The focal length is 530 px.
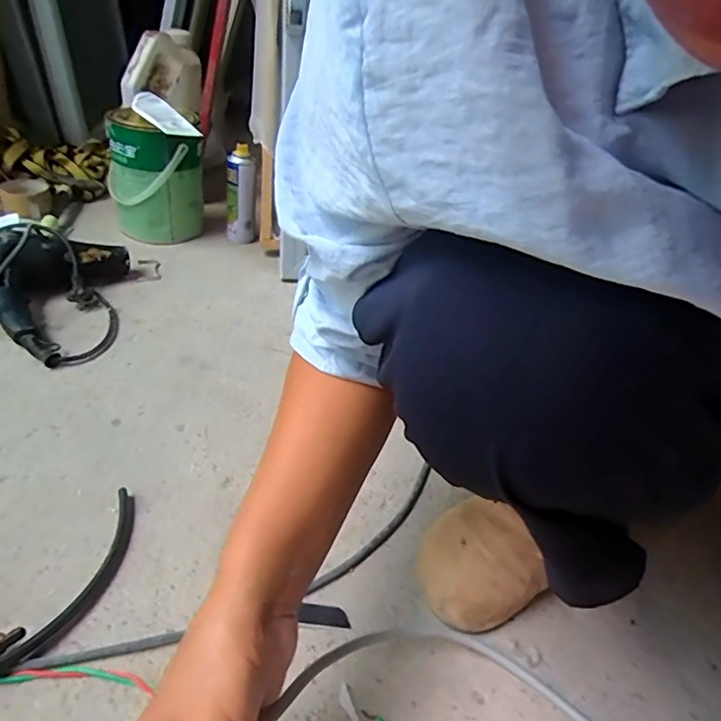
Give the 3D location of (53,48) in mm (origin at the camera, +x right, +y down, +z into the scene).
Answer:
(-638, -649, 1096)

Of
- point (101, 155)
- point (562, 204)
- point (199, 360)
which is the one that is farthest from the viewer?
point (101, 155)

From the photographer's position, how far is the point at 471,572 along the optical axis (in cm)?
43.3

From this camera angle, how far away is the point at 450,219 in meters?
0.154

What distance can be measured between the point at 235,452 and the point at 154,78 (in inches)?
32.52

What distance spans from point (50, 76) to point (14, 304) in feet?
2.341

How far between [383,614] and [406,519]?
0.324 ft

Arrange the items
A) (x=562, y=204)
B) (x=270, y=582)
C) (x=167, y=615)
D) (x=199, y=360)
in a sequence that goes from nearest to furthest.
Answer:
(x=562, y=204)
(x=270, y=582)
(x=167, y=615)
(x=199, y=360)

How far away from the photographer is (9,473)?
0.494 meters

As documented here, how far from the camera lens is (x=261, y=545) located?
0.290 metres

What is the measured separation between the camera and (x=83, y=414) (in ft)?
1.883

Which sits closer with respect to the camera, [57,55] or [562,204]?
[562,204]

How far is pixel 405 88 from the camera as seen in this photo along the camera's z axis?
148 mm

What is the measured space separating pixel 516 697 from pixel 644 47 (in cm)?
42.4

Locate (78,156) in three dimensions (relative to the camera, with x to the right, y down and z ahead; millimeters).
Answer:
(-558, -403, 1042)

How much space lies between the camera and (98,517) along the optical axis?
1.565 feet

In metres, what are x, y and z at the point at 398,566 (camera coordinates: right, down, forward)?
(0.035, 0.186, 0.477)

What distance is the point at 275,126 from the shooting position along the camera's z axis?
2.827 feet

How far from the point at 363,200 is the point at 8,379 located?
1.845 ft

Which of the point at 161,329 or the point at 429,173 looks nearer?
the point at 429,173

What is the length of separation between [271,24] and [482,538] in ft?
2.657

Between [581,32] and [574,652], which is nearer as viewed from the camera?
[581,32]

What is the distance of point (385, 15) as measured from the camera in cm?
14.6
